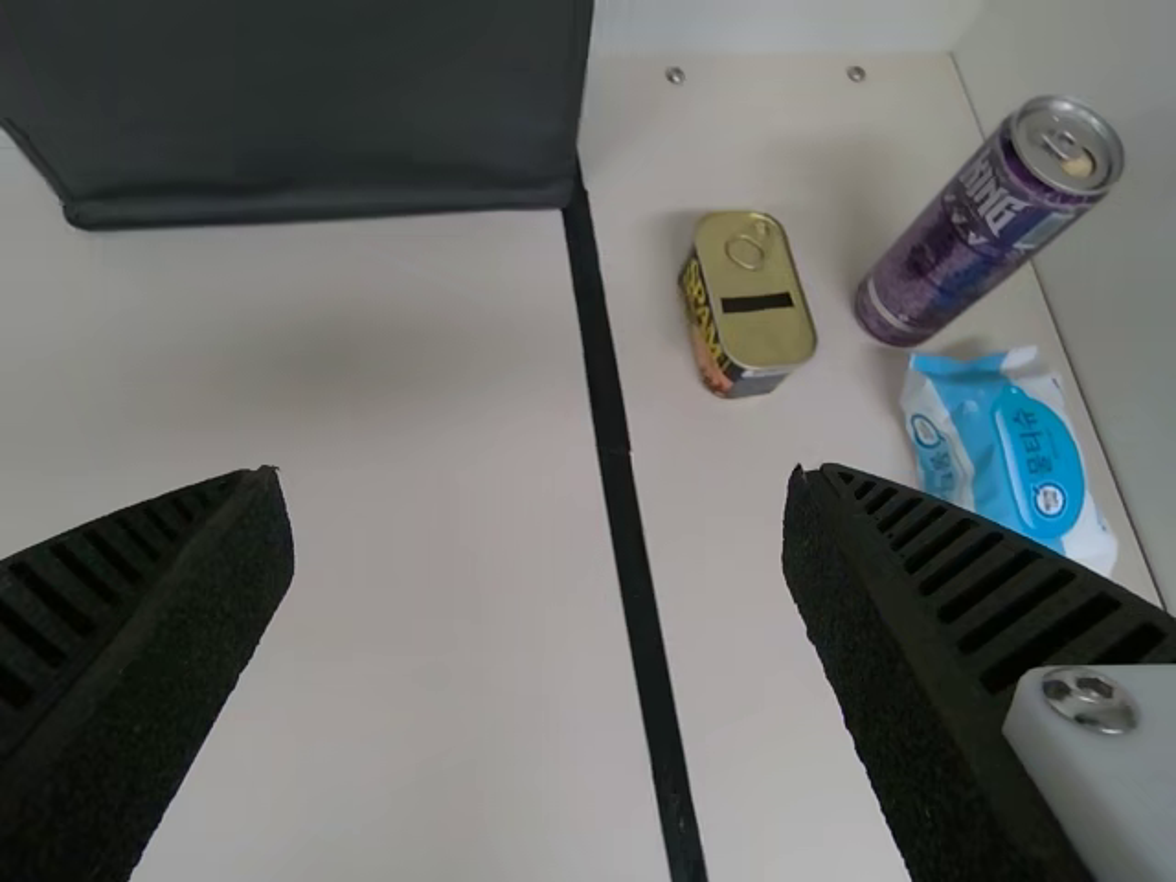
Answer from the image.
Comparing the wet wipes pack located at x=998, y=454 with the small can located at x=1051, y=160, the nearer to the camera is the small can.
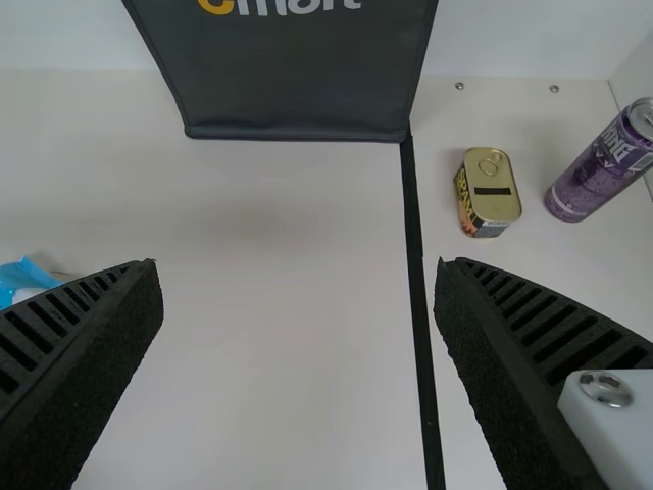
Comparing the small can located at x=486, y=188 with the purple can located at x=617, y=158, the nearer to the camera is the purple can.
